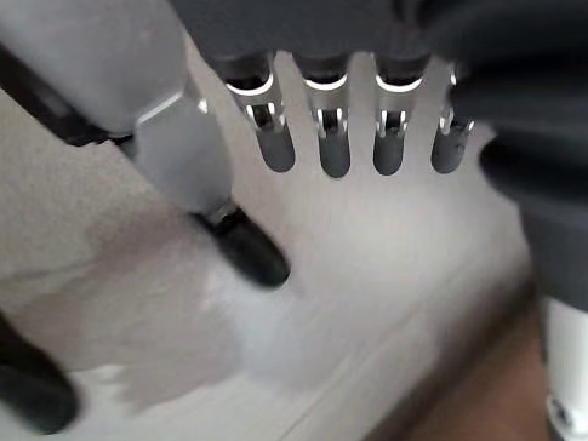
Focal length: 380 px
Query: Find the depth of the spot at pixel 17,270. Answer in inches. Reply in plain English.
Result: About 21.5 in.
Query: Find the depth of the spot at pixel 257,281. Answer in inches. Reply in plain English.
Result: About 23.3 in.
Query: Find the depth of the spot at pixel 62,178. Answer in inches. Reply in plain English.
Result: About 22.4 in.
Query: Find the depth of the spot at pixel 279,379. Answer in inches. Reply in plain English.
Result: About 23.7 in.
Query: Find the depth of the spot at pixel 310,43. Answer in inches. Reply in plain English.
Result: About 3.6 in.
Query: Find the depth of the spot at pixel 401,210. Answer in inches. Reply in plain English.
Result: About 26.6 in.
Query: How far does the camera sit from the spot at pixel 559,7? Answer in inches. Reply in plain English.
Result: Looks like 2.6 in.
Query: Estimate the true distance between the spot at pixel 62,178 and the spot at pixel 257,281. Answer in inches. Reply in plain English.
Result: Looks like 11.7 in.
